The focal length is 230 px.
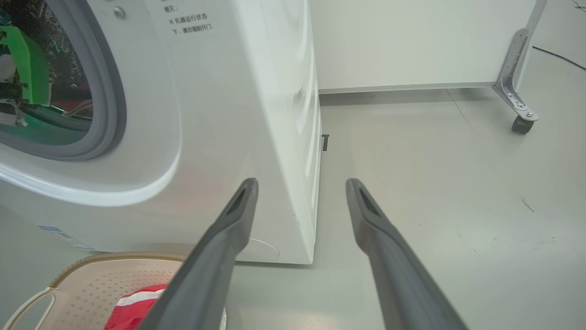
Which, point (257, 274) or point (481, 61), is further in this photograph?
point (481, 61)

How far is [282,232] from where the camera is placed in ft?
1.094

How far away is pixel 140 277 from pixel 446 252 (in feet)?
1.872

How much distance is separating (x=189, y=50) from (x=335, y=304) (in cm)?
42.7

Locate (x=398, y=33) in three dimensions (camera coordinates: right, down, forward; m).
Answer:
(0.308, -0.380, 0.636)

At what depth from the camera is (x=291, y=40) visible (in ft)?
0.917

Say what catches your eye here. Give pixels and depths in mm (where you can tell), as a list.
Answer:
- small castor wheel [521, 124]: 603 mm
- white panel [412, 41]: 647 mm
- thin black cable [560, 56]

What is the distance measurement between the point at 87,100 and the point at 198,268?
0.307m

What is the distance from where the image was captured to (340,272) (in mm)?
428

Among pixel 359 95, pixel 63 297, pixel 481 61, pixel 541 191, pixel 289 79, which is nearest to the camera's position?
pixel 289 79

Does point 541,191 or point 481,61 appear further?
point 481,61

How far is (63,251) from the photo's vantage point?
567mm

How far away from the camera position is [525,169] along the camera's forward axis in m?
0.534

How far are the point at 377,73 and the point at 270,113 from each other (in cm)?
67.3

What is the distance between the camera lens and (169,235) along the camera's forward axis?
15.14 inches

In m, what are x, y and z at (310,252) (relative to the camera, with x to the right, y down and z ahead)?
(0.031, 0.150, 0.386)

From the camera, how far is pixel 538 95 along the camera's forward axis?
734mm

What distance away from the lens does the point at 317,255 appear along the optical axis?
0.457 metres
